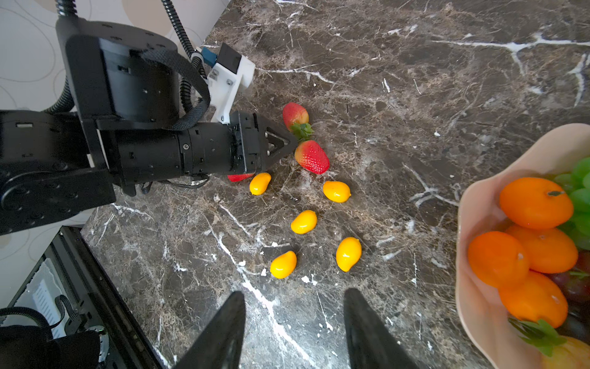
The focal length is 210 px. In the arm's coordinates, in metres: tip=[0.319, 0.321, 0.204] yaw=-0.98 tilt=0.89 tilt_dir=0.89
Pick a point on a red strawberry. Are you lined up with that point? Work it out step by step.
Red strawberry: at (310, 155)
Where the gripper would land if lowered straight down: (344, 280)
Gap right in the picture ~ -0.031 m
Gap up in the picture ~ 0.155 m
Picture right, in the arm's axes = (cos(yaw), sin(yaw)) = (cos(-0.98), sin(-0.98)) = (0.557, -0.830)
Picture up, in the arm's axes = (-sin(yaw), cos(yaw)) = (0.830, 0.557)
Move = gap right * picture right + gap up * picture up = -0.031 * (0.557, -0.830) + 0.155 * (0.830, 0.557) = (0.111, 0.112) m
Target = tip + move = (0.319, 0.321) + (0.111, 0.112) = (0.430, 0.433) m
Distance to move = sqrt(0.111**2 + 0.112**2) = 0.158 m
Lined up (within 0.02 m)? 0.158 >= 0.02, so no
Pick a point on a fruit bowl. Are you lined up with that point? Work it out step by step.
Fruit bowl: at (480, 308)
Where the gripper would land if lowered straight down: (344, 280)
Gap right in the picture ~ 0.119 m
Gap up in the picture ~ -0.018 m
Picture right, in the arm's axes = (cos(yaw), sin(yaw)) = (cos(-0.98), sin(-0.98)) = (0.557, -0.830)
Picture up, in the arm's axes = (-sin(yaw), cos(yaw)) = (0.830, 0.557)
Move = gap right * picture right + gap up * picture up = 0.119 * (0.557, -0.830) + (-0.018) * (0.830, 0.557) = (0.051, -0.109) m
Target = tip + move = (0.319, 0.321) + (0.051, -0.109) = (0.370, 0.212) m
Distance to move = sqrt(0.051**2 + (-0.109)**2) = 0.120 m
Lined up (within 0.02 m)? 0.120 >= 0.02, so no
